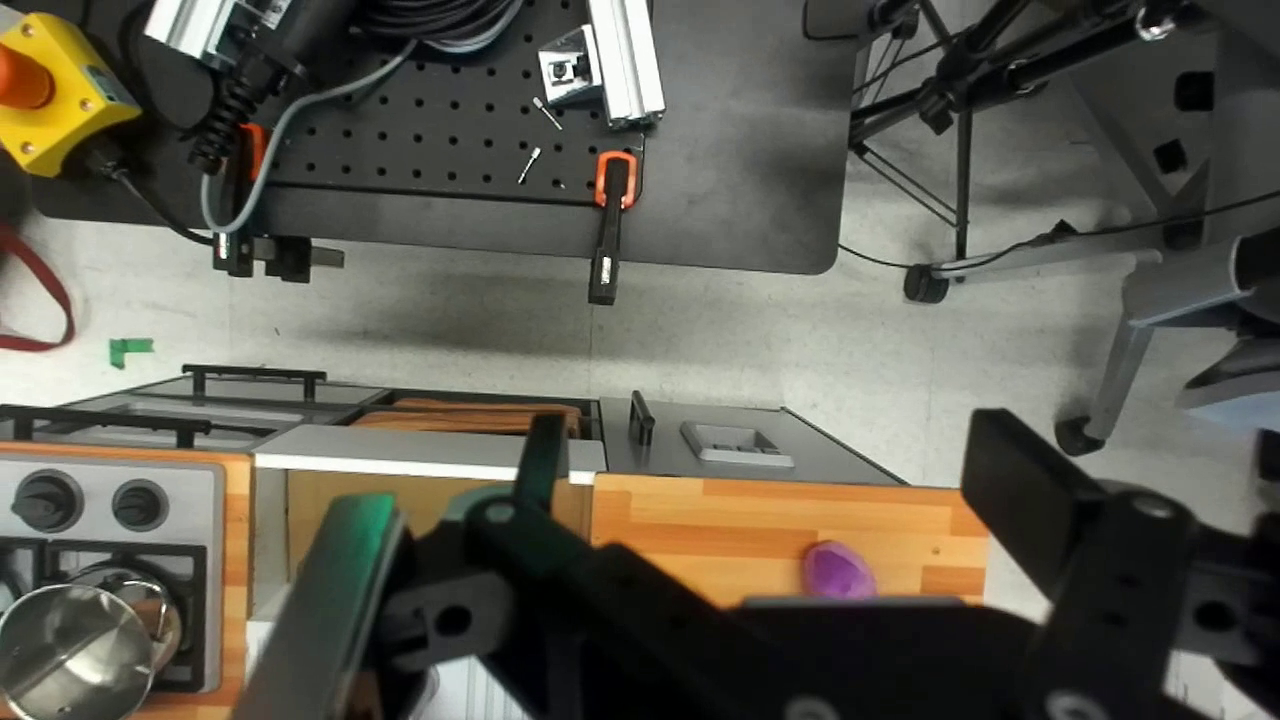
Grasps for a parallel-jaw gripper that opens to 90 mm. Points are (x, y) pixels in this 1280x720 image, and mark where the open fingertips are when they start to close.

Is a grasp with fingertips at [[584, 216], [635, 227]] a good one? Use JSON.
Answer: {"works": true}

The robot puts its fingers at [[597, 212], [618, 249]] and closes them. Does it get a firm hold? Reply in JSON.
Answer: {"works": false, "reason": "too_narrow"}

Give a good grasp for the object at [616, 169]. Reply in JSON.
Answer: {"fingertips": [[586, 224], [632, 232]]}

